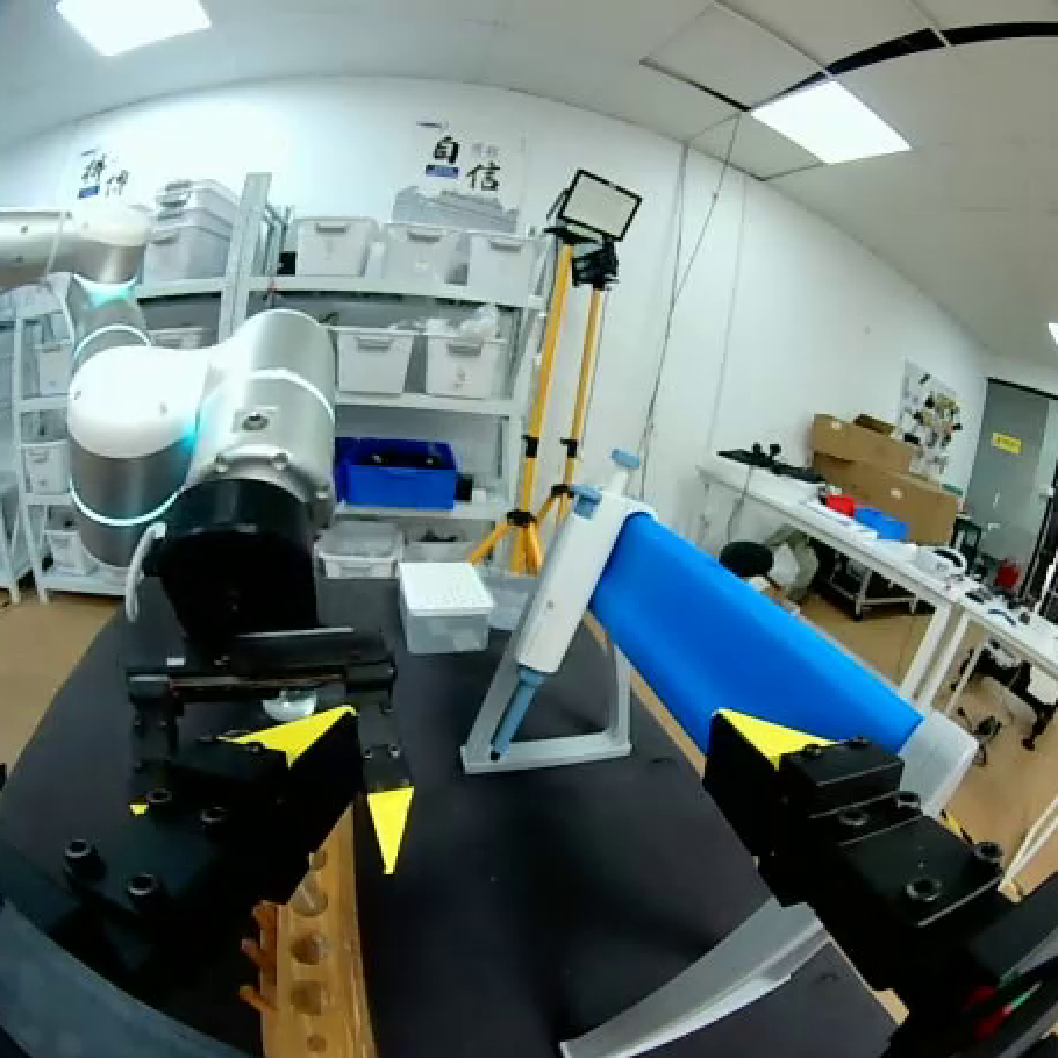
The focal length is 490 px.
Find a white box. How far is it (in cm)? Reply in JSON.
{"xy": [442, 594], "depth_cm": 59.2}
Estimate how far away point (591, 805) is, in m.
0.389
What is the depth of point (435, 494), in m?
1.802
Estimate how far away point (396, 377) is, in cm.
160.3
